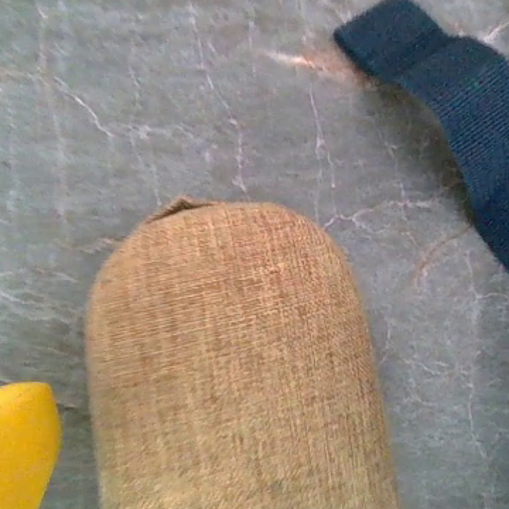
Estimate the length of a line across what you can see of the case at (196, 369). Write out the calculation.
True size ≈ 5.8 cm
Edges: (88, 369), (375, 369)
Apparent size = 375 − 88 = 287 px
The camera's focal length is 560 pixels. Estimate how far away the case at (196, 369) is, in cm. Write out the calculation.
Distance = focal length × true size ÷ apparent size = 560 × 5.8 ÷ 287 = 11.3 cm
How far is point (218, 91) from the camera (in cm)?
14.7
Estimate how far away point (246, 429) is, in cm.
10.5
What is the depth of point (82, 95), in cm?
13.8
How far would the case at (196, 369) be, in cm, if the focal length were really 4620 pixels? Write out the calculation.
Distance = focal length × true size ÷ apparent size = 4620 × 5.8 ÷ 287 = 93.4 cm
